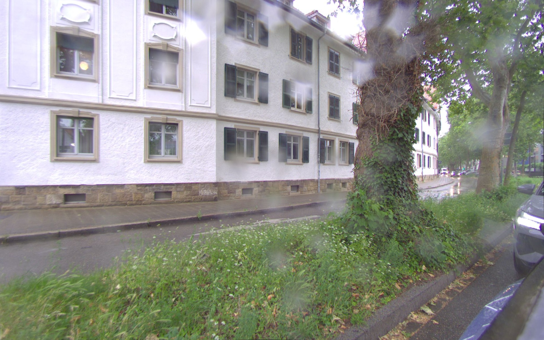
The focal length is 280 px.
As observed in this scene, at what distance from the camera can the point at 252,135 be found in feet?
49.6

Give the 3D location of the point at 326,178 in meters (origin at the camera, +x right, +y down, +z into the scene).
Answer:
(3.77, 0.71, 18.21)

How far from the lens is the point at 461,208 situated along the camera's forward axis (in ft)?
23.9

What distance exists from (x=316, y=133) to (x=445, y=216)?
11242 millimetres

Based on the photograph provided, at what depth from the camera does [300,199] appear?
1377cm

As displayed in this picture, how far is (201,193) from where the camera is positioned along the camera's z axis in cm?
1246

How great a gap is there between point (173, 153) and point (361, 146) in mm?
9527

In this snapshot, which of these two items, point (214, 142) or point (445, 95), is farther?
point (445, 95)

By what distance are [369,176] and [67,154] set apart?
36.3 feet

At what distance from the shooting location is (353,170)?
5.15m

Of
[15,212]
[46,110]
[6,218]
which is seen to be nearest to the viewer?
[6,218]

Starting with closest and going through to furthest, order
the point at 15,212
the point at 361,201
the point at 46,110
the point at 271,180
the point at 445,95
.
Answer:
the point at 361,201 < the point at 15,212 < the point at 46,110 < the point at 271,180 < the point at 445,95

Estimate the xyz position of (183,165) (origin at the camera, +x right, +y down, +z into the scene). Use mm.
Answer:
(-3709, -53, 12266)

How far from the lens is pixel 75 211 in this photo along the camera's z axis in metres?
9.67

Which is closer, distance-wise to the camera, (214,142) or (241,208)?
(241,208)

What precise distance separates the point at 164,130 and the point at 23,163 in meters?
4.92

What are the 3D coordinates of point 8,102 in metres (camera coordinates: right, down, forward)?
(-9.08, -2.14, 9.81)

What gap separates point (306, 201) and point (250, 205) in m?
3.03

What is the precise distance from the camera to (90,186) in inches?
423

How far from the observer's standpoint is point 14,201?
9813 millimetres

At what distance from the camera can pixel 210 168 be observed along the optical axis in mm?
12739

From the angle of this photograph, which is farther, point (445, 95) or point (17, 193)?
point (445, 95)

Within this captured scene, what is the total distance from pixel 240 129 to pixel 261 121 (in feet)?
4.16
